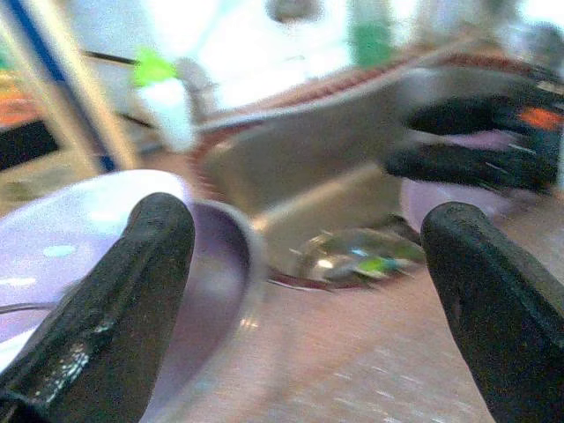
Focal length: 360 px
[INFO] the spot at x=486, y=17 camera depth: 49.9 cm
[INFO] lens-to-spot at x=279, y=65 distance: 53.9 cm
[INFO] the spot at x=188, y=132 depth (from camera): 42.4 cm
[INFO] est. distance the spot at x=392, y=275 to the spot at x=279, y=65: 43.1 cm
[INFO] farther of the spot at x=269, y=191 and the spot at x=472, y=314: the spot at x=269, y=191
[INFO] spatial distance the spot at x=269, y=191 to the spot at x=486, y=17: 39.6 cm
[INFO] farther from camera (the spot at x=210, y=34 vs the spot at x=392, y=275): the spot at x=210, y=34
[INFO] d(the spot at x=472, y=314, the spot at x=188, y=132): 39.7 cm
